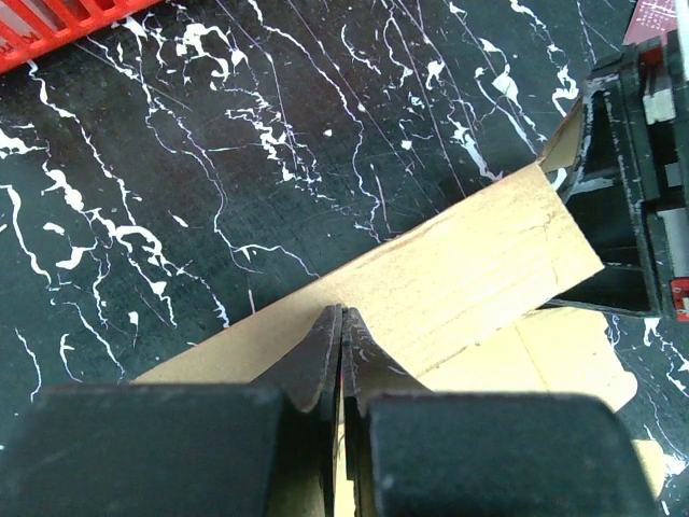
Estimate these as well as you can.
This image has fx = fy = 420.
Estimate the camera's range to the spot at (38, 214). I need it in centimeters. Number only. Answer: 23.3
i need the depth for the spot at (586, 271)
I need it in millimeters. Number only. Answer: 163
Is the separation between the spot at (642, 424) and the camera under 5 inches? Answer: no
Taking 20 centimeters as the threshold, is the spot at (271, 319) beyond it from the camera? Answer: no
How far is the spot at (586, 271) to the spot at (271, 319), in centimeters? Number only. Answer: 12.3
